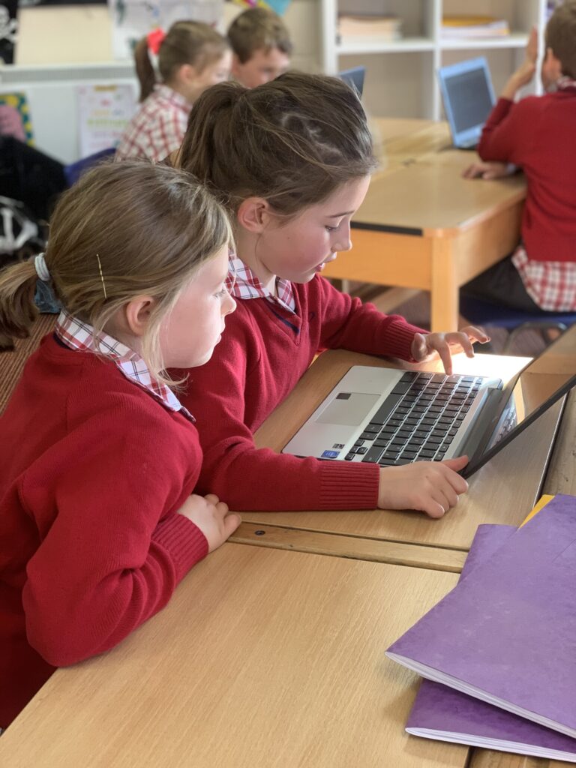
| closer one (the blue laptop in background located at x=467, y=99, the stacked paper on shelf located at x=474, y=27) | blue laptop in background |
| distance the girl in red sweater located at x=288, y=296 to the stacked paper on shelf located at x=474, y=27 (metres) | 2.61 |
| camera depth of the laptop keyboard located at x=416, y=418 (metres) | 1.59 |
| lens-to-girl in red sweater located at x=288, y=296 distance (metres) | 1.73 |
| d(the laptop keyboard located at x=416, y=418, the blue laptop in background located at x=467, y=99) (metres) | 1.80 |
